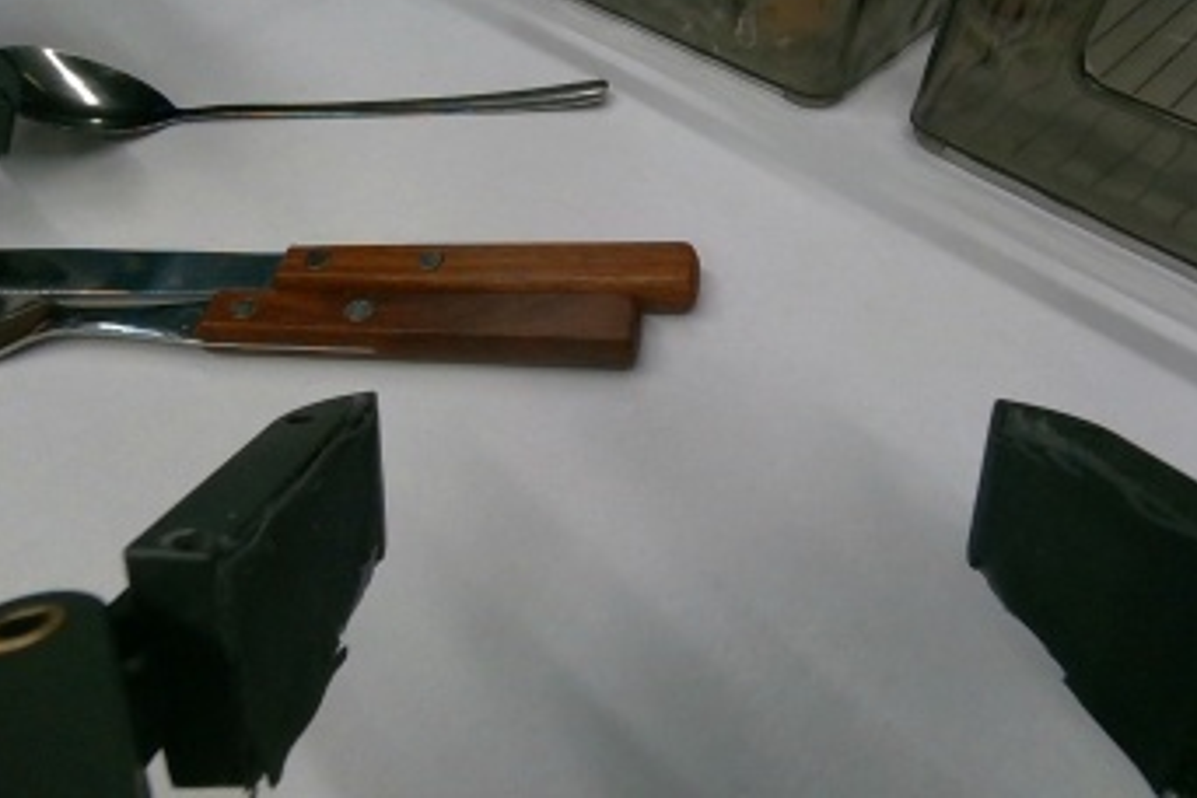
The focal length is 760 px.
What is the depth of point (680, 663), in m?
0.127
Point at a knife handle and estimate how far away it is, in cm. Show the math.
Position in the image: (645, 271)
Opposite edges: (278, 276), (698, 276)
Size in pixels = 698 - 278 = 420 px
True size ≈ 9.5 cm
Depth = focal length · true size / size in pixels = 760 · 9.5 / 420 = 17.2 cm
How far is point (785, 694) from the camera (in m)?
0.123
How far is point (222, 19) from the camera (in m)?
0.271
